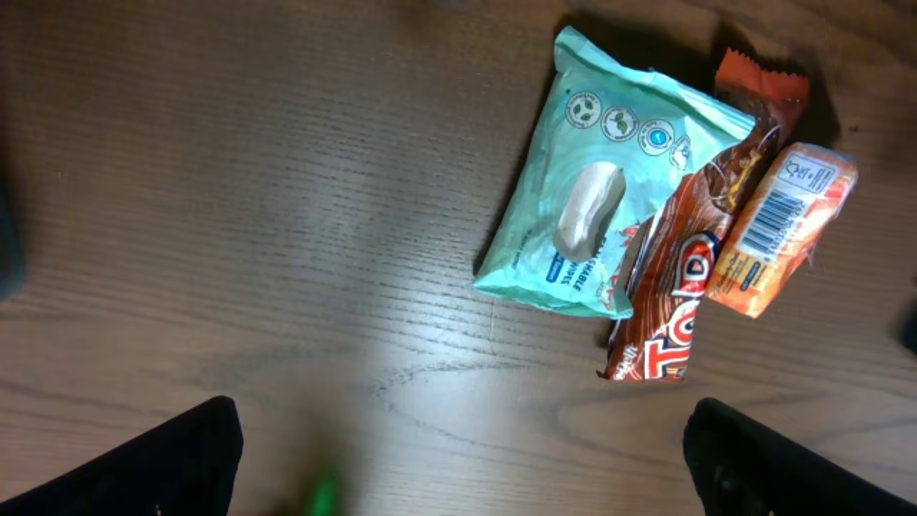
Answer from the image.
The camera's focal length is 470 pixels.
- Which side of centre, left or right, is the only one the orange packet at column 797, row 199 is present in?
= right
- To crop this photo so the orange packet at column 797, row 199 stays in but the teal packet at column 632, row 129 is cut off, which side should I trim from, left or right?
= left
